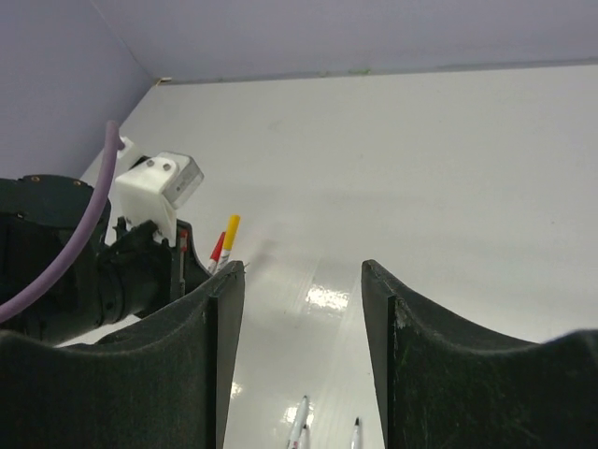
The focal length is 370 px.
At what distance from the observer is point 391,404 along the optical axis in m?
0.10

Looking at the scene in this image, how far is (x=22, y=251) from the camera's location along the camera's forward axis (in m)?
0.21

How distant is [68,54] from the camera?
0.67 meters

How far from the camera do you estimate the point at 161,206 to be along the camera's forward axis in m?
0.29

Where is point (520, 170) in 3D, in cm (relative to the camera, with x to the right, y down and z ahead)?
(24.4, -6.6, 41.1)

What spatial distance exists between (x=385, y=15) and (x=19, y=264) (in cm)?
55.0

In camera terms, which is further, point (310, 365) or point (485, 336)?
point (310, 365)

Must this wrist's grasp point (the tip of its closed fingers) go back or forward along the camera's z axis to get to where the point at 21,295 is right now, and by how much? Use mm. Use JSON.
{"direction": "forward", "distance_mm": 48}

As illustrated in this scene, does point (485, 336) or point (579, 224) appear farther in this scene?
point (579, 224)

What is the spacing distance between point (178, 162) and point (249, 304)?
0.644 ft

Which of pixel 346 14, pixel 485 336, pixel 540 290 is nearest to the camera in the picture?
pixel 485 336

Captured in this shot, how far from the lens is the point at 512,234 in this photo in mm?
374

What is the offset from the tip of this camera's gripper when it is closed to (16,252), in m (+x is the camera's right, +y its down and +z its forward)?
(-0.164, -0.003, 0.057)

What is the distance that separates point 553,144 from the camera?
0.42 m

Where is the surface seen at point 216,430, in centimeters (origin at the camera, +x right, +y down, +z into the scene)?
(-2.5, 5.5, 10.0)

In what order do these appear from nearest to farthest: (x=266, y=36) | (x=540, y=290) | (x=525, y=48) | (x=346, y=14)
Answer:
(x=540, y=290), (x=525, y=48), (x=346, y=14), (x=266, y=36)

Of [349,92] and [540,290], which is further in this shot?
[349,92]

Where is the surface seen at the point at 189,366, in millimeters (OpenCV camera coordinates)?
(-25, 30, 79)

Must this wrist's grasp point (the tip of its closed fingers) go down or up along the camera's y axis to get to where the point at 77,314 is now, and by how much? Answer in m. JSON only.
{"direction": "down", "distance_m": 0.043}

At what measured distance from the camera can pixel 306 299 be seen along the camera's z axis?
40.7 cm

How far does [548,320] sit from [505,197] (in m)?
0.14

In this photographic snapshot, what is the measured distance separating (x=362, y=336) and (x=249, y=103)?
1.527 ft

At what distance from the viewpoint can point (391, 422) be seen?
98mm

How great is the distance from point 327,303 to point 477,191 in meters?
0.21

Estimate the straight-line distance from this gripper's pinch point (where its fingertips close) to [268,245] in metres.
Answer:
0.32

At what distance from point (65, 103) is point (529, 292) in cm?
80.1

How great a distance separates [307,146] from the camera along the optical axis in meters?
0.54
